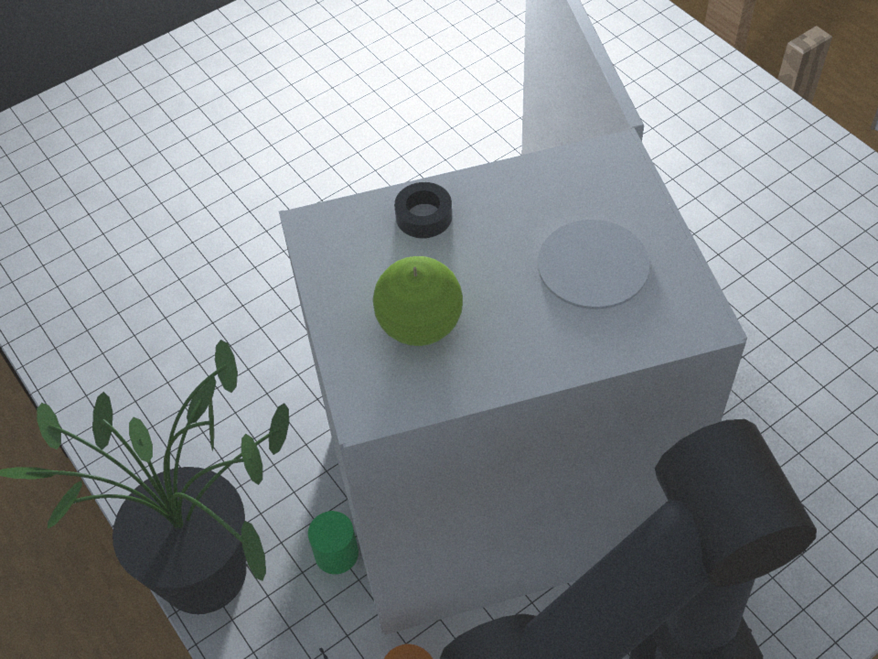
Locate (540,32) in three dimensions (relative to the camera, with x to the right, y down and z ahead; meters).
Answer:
(0.124, -0.365, 1.393)

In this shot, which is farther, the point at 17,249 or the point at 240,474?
the point at 17,249

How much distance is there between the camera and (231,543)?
1.218 meters

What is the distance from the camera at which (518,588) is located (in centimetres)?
128.5

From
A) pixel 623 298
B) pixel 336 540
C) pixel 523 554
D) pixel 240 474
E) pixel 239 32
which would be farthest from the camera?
pixel 239 32

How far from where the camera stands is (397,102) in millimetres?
1784

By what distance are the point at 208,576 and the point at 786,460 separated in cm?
70.6

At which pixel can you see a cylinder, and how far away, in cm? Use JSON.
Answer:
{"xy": [333, 542], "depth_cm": 128.9}

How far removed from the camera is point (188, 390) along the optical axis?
1488 mm

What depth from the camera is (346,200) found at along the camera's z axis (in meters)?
1.091

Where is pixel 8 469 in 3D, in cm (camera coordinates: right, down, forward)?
(-42.6, 13.9, 112.1)

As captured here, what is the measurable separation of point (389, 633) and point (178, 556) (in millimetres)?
256

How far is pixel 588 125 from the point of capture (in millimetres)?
1279

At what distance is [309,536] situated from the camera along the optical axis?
1.294 m

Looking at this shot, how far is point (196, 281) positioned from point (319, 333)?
64.1cm

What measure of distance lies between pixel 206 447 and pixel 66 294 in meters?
0.338

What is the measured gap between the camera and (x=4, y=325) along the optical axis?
156.2 centimetres

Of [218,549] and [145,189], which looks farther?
[145,189]
